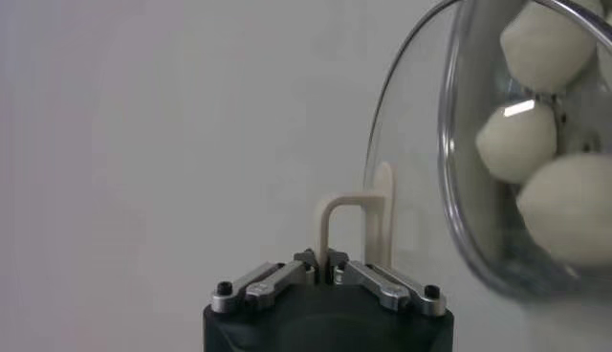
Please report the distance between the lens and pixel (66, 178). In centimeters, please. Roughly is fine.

59 cm from the camera.

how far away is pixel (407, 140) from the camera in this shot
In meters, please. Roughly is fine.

Estimated at 0.54 m.

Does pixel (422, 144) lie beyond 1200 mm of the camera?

no

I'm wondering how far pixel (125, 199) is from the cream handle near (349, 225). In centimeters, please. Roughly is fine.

Approximately 42 cm.

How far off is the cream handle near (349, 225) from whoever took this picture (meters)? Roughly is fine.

0.54 m.

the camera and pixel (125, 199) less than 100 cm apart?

yes

